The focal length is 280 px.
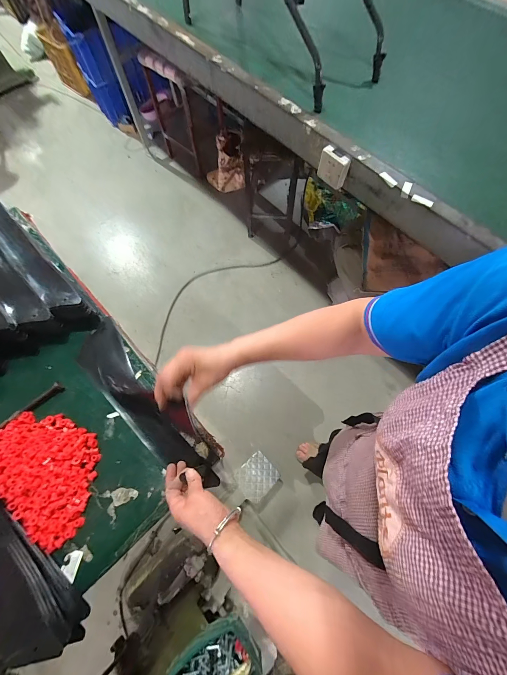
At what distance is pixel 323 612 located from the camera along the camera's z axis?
0.286 m

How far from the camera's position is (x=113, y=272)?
5.271 ft

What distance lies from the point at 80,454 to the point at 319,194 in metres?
1.763

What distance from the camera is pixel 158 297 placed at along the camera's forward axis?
1.571 meters

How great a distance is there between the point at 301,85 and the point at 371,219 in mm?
562

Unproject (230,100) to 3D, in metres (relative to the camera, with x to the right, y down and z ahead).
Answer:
(-0.075, -0.784, 0.915)

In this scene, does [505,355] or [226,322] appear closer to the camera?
[505,355]

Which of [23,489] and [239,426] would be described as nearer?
[23,489]

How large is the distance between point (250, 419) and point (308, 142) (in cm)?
109.0

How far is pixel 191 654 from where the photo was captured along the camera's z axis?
404mm

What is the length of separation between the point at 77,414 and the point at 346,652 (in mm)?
527

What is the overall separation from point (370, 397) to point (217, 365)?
3.677 ft

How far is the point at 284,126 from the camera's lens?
798mm

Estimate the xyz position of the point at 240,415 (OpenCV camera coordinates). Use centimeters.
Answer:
(-5.9, 36.5, 129.6)

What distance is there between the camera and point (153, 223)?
1729 mm

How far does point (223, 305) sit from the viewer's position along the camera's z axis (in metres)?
1.526

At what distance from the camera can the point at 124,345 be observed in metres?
0.579

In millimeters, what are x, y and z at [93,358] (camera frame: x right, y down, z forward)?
(-329, 42, 568)

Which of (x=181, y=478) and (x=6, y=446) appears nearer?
(x=181, y=478)

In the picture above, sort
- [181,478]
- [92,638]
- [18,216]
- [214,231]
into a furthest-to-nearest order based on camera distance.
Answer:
[214,231] → [92,638] → [18,216] → [181,478]

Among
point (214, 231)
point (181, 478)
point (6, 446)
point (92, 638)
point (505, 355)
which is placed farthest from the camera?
point (214, 231)

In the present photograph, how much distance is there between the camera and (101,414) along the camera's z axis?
53.2cm

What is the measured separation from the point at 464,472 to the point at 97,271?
1.782 metres
